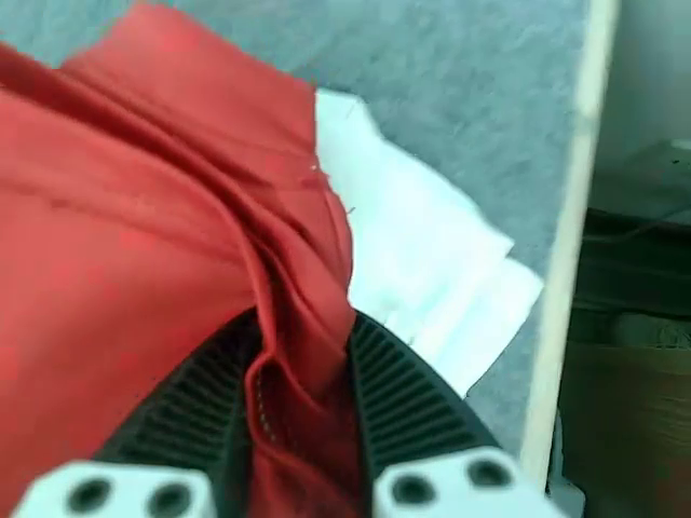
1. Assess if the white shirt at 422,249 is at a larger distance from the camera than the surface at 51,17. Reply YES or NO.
NO
